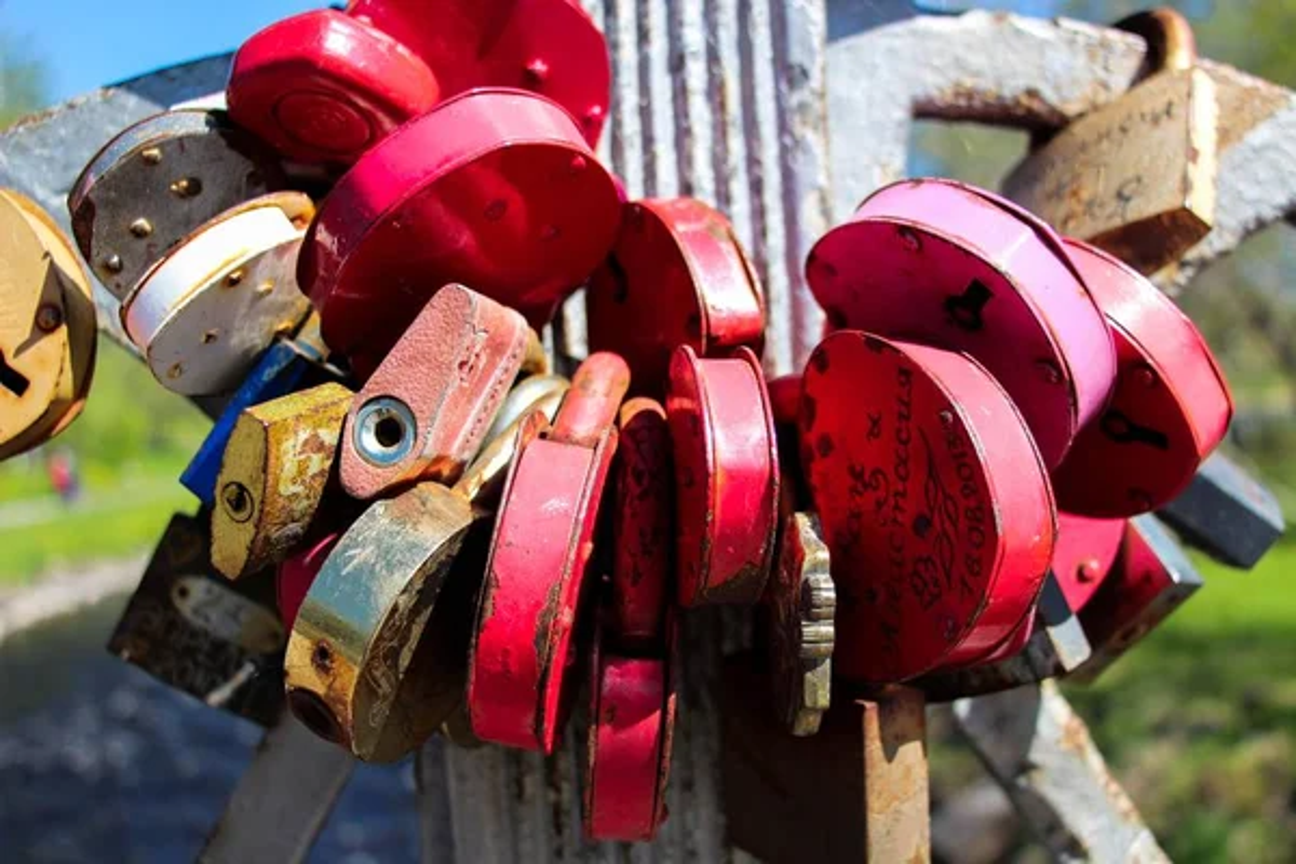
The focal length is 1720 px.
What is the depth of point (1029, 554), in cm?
36.0
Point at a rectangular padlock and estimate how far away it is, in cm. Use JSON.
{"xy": [204, 627], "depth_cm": 47.5}
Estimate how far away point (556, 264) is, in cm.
41.5
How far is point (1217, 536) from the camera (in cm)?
52.9
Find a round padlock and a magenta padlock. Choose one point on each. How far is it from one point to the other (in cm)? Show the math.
Round padlock: at (923, 504), depth ≈ 37.1 cm
Magenta padlock: at (973, 297), depth ≈ 37.7 cm
Offset in the image plane ≈ 4.7 cm
Depth offset = 37.7 - 37.1 = 0.6 cm
Total distance = √(offset in the image plane² + depth offset²) = √(4.7² + 0.6²) = 4.7 cm
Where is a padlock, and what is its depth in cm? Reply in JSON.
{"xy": [543, 567], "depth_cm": 35.3}
